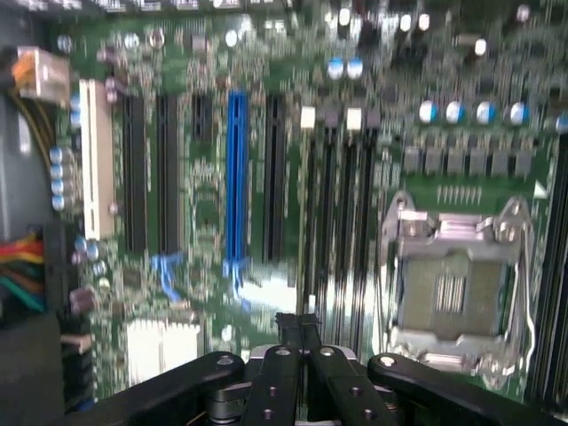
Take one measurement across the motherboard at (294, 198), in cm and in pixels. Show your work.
True size ~ 27.4 cm
Opposite edges: (53, 198), (551, 200)
Apparent size = sqrt((551 - 53)**2 + (200 - 198)**2) = 498 px
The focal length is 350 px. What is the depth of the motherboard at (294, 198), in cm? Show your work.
Depth = focal length * true size / apparent size = 350 * 27.4 / 498 = 19.3 cm
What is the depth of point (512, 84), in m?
0.17
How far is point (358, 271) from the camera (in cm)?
19.2
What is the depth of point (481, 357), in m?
0.18
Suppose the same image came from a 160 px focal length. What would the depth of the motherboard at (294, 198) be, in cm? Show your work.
Depth = focal length * true size / apparent size = 160 * 27.4 / 498 = 8.8 cm
